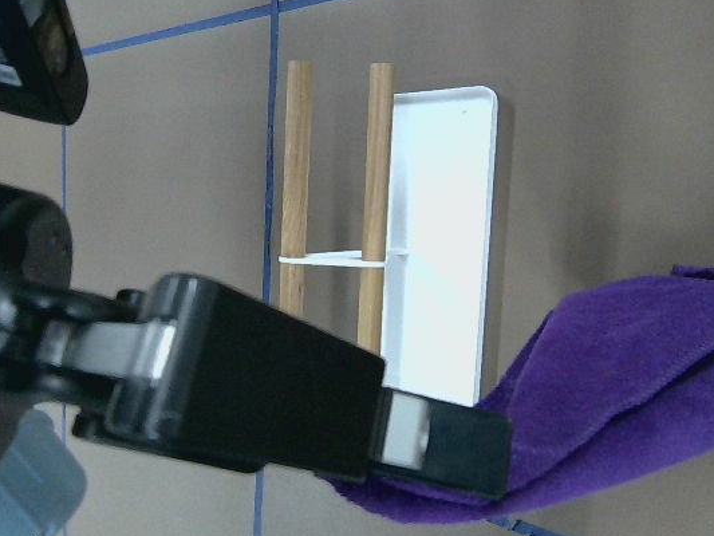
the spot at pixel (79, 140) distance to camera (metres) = 0.809
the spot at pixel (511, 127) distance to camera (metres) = 0.434
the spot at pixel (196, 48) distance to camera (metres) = 0.644
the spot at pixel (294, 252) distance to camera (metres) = 0.390
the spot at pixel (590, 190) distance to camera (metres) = 0.403
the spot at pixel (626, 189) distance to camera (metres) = 0.389
